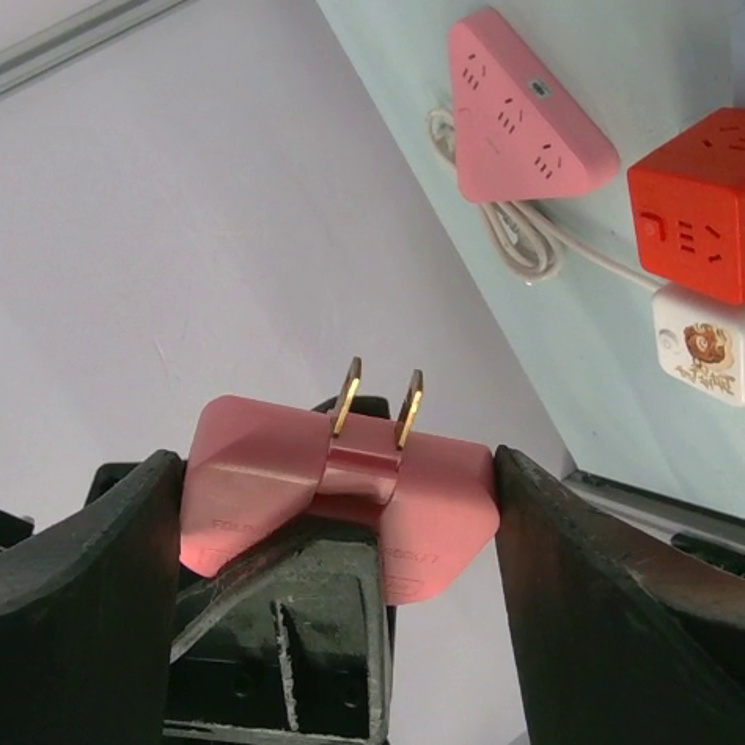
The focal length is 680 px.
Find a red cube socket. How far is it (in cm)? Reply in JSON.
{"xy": [733, 189], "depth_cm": 26.6}
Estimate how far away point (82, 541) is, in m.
0.091
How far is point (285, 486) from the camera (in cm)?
12.9
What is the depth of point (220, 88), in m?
0.764
